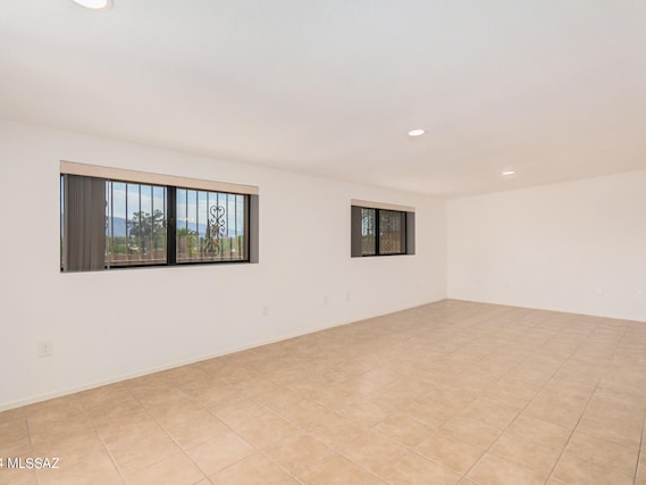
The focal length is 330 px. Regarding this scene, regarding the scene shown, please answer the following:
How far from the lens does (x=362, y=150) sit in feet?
11.5

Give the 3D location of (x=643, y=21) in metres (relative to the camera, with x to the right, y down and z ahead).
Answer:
(1.44, -1.00, 1.47)

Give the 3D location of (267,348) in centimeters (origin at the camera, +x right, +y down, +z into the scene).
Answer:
(-68, 130, 405)

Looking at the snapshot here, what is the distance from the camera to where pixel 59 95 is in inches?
87.4

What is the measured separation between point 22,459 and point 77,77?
7.63 feet

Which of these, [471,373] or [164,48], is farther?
[471,373]

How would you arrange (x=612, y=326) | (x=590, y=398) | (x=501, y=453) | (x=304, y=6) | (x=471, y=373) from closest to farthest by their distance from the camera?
(x=304, y=6), (x=501, y=453), (x=590, y=398), (x=471, y=373), (x=612, y=326)

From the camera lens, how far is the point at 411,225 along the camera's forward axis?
6672mm

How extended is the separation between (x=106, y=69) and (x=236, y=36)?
875 millimetres

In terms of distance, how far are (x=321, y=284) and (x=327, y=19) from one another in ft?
12.5

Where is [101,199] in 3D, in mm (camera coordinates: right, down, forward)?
(-2048, -399, 3073)

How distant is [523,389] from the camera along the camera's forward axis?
2850 mm

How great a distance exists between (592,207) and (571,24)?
517 cm

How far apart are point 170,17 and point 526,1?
59.3 inches

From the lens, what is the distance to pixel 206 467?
75.4 inches

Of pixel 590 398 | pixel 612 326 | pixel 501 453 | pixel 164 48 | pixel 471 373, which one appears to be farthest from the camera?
pixel 612 326

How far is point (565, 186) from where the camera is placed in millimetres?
5693

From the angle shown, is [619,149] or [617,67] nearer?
[617,67]

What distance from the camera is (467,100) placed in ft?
7.46

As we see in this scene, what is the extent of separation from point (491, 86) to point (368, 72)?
82 centimetres

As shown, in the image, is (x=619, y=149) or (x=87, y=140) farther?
(x=619, y=149)

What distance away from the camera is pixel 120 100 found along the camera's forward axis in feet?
7.52

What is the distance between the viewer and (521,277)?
630 centimetres
